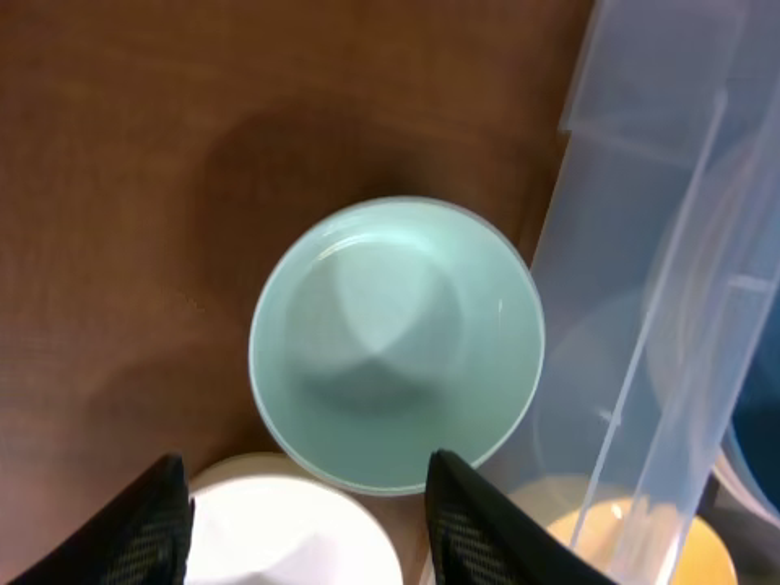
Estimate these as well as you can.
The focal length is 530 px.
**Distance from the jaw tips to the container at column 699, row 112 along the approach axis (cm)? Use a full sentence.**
Only counting the approach direction, the container at column 699, row 112 is forward of the fingertip plane by 20.0 cm.

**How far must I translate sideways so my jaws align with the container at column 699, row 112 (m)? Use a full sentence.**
The TCP must translate sideways to align with the container at column 699, row 112, by 0.190 m to the right.

